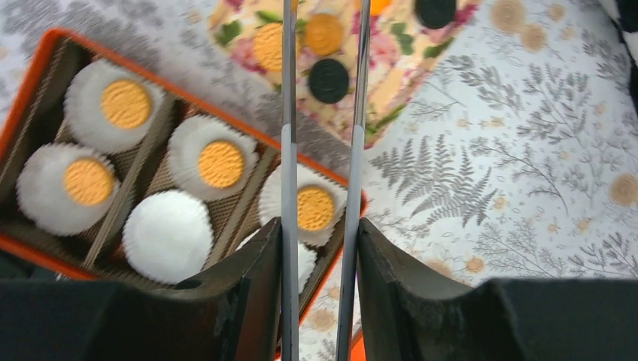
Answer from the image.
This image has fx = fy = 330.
- Where along the depth axis is the surface at (558, 224), counting from the camera in centimetres?
- Depth: 39.9 centimetres.
- how far away is the surface at (266, 167) from the surface at (335, 186)
Give it in centimetres.
- I'd say 7.8 centimetres.
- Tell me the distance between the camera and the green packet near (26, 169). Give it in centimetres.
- I don't see any green packet in this image.
